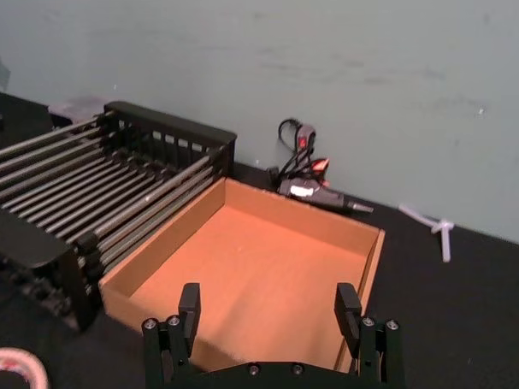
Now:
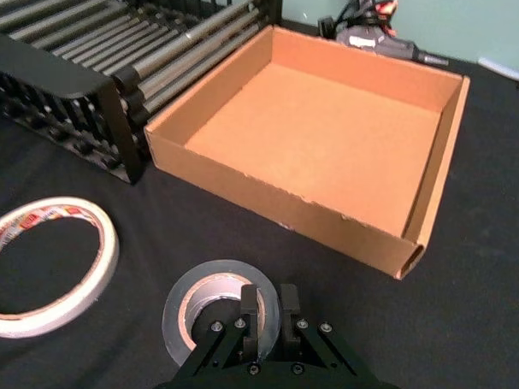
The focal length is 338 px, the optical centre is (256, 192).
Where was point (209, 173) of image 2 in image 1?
hidden
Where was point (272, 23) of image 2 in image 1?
[225, 175]
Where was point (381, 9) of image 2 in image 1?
[316, 166]
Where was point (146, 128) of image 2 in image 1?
[99, 281]
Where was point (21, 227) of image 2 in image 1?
out of view
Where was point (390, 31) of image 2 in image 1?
[324, 183]
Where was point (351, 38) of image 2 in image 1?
[293, 187]
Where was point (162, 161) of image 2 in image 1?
[111, 310]
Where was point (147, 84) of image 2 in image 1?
[105, 242]
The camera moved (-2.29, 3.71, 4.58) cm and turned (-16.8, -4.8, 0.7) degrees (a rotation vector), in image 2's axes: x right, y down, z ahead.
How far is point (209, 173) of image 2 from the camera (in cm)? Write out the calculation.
Same point in image 1: hidden, so can't triangulate
Estimated depth ~ 24.0 cm
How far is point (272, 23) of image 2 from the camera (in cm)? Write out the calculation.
Same point in image 1: (225, 175)
Lens distortion: small
With the camera's turn undone = (225, 175) rotated by (16.8, 4.8, -0.7) degrees = (252, 72)
Shift in y = 72 - 23 = 49 px
Pixels from centre = 72 - 192 = -120 px
Depth = (focal length * move down - pixels from centre * move ahead) / shift = (338 * 3.71 - (-120) * 4.58) / 49 = (1253.98 - (-549.6)) / 49 = 1803.58 / 49 = 36.8 cm
